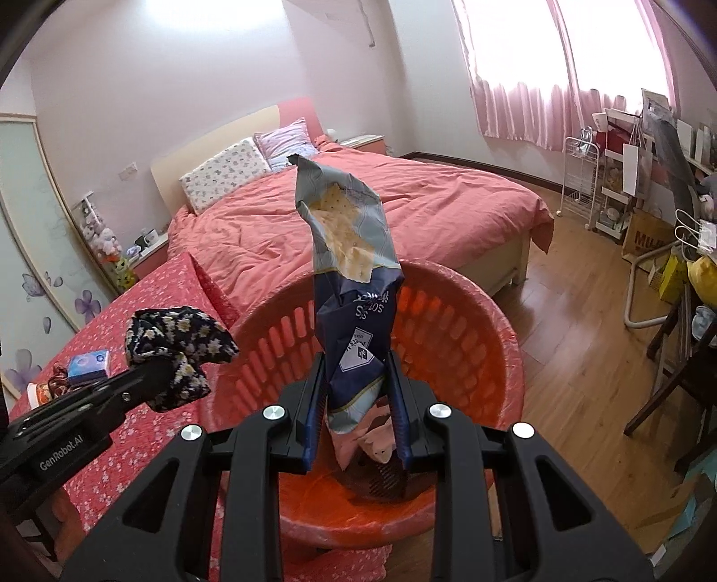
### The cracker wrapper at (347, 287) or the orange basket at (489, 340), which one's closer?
The cracker wrapper

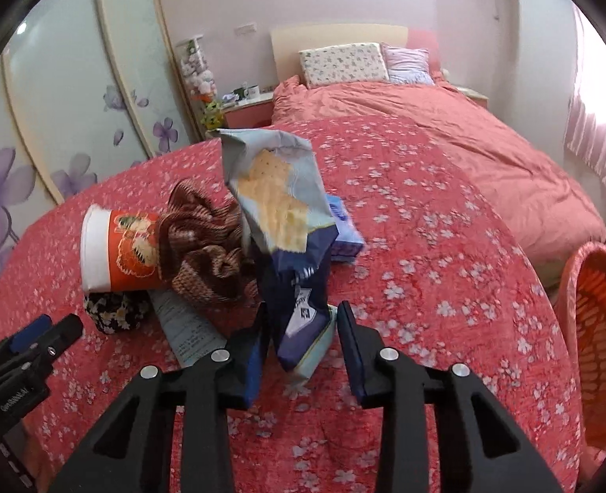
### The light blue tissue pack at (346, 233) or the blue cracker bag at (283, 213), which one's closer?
The blue cracker bag

